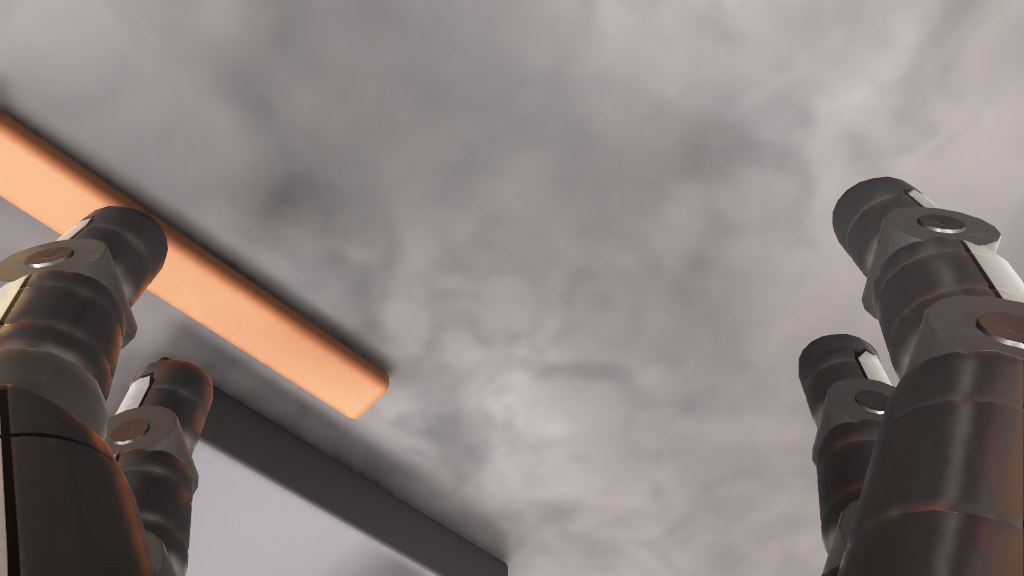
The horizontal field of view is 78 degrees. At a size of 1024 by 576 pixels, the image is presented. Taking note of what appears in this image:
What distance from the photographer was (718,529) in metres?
0.228

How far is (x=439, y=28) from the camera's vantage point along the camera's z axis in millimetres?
146

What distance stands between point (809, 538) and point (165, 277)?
0.231 metres

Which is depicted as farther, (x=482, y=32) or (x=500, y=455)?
(x=500, y=455)

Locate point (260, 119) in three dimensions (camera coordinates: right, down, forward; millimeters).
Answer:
(-62, -41, 155)

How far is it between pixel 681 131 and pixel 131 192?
0.464 ft

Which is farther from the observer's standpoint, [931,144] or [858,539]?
[931,144]

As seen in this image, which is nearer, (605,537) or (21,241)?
(21,241)

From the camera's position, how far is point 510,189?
16.5 cm

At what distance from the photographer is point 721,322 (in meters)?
0.186

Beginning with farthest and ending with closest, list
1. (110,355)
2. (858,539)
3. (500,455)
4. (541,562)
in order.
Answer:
(541,562) > (500,455) > (110,355) > (858,539)

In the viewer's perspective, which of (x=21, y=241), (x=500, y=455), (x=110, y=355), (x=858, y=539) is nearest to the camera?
(x=858, y=539)

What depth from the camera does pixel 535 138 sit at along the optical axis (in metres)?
0.159

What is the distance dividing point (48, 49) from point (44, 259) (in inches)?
3.03

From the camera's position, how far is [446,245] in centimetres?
17.2

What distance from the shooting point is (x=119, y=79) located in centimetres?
15.0

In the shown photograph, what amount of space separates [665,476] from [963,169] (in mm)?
126

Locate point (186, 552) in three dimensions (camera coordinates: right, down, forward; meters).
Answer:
(-0.054, 0.044, 0.105)

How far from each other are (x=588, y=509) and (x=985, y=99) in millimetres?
167

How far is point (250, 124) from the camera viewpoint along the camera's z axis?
0.511 feet

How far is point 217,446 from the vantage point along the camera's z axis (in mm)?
178

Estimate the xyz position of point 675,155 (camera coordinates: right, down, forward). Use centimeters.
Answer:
(4.2, -3.4, 16.2)

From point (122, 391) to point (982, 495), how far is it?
0.698 feet
